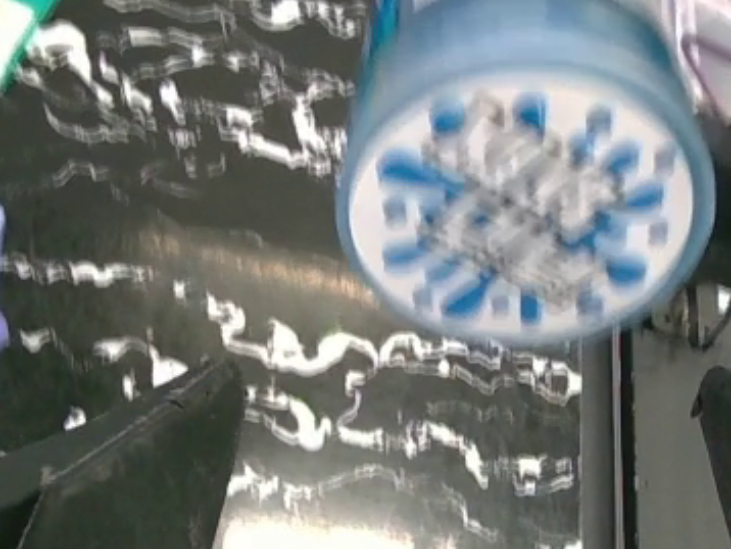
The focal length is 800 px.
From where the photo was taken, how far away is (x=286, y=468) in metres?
0.418

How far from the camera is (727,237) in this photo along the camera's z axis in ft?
0.529

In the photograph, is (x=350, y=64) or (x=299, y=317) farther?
(x=350, y=64)

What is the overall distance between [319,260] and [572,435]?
0.637 feet

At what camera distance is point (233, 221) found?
45.4cm

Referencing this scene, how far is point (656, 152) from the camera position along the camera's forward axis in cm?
11.8

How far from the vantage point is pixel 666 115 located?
0.376 feet

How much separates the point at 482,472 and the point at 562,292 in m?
0.341

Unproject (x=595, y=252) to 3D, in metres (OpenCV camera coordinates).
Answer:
(0.040, -0.004, 0.133)

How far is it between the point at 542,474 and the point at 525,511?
2.6 centimetres

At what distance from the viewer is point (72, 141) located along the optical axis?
43.5cm

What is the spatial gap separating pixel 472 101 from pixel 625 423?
44.8cm

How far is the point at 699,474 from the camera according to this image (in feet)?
1.712

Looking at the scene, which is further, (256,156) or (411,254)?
(256,156)

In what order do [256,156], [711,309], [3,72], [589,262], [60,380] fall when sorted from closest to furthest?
[589,262]
[60,380]
[3,72]
[256,156]
[711,309]

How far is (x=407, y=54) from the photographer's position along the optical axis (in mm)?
124

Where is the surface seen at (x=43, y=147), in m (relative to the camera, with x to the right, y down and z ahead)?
(-0.160, -0.064, 0.428)

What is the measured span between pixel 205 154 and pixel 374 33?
1.084 feet

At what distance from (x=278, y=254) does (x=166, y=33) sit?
145 millimetres

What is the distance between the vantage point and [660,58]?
12.4 cm

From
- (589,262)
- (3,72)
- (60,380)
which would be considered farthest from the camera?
(3,72)

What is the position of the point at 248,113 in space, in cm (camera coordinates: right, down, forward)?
(-6.7, -9.5, 48.2)

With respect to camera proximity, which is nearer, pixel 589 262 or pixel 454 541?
pixel 589 262
